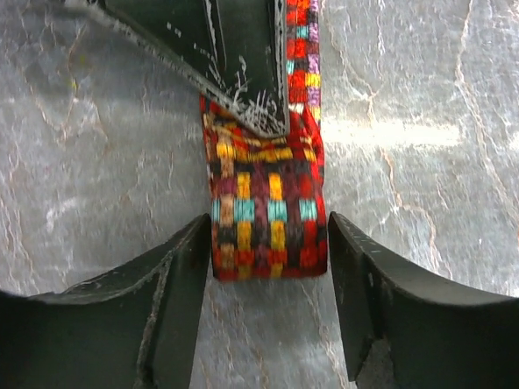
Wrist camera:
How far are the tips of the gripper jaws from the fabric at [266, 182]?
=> 2.3 cm.
